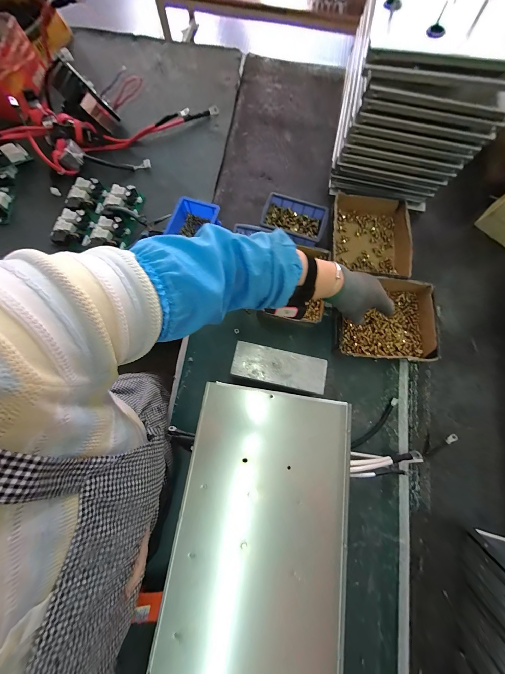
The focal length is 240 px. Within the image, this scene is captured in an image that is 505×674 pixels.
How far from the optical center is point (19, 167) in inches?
23.59

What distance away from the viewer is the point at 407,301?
21.89 inches

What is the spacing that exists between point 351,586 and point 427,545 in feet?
0.541

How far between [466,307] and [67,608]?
84.8 centimetres

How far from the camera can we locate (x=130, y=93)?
2.101 feet

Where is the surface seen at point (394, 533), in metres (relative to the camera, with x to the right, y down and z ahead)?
(0.274, 0.378, 0.464)

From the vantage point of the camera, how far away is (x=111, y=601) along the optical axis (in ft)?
0.730

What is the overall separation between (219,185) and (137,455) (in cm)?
65.0

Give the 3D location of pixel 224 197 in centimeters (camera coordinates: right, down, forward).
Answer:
(-7.5, -36.9, 63.4)

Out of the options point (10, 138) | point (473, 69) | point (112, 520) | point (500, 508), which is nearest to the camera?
point (112, 520)

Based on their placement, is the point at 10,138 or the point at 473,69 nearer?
the point at 473,69

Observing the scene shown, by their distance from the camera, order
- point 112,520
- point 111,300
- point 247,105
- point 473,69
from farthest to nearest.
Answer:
point 247,105
point 473,69
point 112,520
point 111,300

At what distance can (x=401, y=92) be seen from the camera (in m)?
0.410

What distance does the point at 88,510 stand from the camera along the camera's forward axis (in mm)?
193

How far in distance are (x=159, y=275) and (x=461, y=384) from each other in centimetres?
66.2

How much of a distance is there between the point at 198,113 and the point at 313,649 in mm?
1173

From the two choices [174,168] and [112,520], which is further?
[174,168]

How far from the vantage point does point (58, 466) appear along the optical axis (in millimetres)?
158

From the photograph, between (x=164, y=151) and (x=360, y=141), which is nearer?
(x=360, y=141)

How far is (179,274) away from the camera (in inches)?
8.75

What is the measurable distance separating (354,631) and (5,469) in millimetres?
648

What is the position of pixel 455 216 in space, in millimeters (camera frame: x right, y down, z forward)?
(556, -329, 657)

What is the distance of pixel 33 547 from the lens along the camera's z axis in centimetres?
15.2
